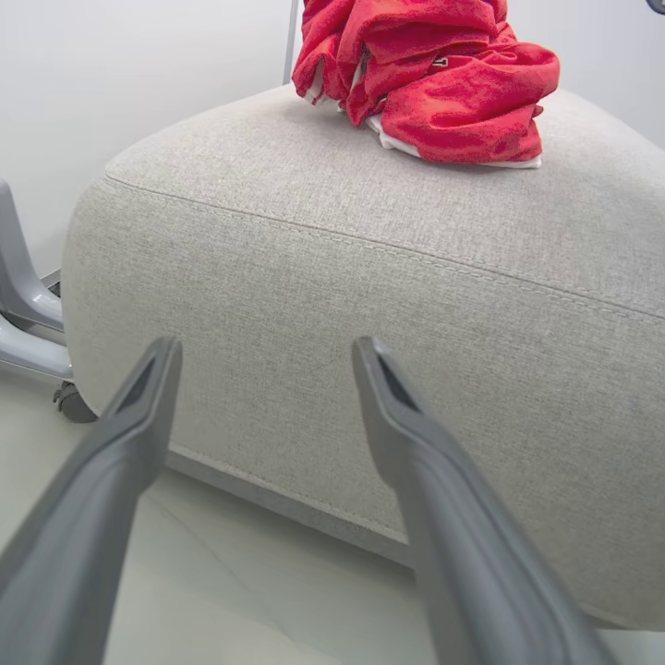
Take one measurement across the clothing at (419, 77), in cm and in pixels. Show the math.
True size ≈ 18.5 cm
Edge pixels: (293, 67), (556, 88)
Size in the image = sqrt((556 - 293)^2 + (88 - 67)^2) = 264 px
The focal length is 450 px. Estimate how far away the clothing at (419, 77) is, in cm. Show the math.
Distance = focal length * true size / size in the image = 450 * 18.5 / 264 = 31.5 cm
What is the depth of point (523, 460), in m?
0.259
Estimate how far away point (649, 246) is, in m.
0.250
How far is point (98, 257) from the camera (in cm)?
32.6
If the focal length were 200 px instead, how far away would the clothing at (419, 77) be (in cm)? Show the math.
Distance = focal length * true size / size in the image = 200 * 18.5 / 264 = 14.0 cm
